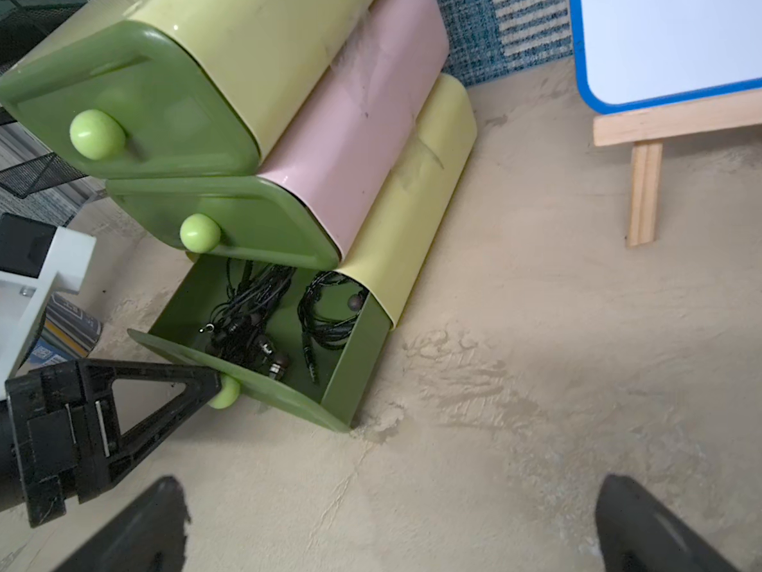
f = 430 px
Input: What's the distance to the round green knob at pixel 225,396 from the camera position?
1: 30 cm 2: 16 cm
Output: 1
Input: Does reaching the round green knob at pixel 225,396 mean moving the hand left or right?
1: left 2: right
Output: 1
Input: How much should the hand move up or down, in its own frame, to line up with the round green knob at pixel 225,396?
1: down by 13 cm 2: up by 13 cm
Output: 1
